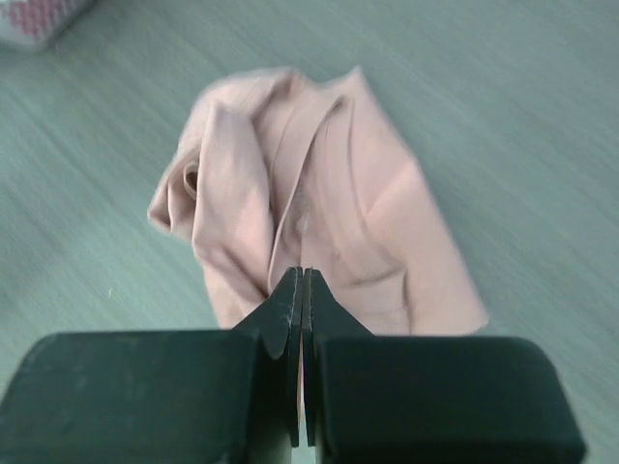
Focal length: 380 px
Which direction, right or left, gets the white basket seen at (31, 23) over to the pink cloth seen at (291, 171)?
right
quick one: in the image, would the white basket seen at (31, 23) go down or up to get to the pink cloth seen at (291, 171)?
down
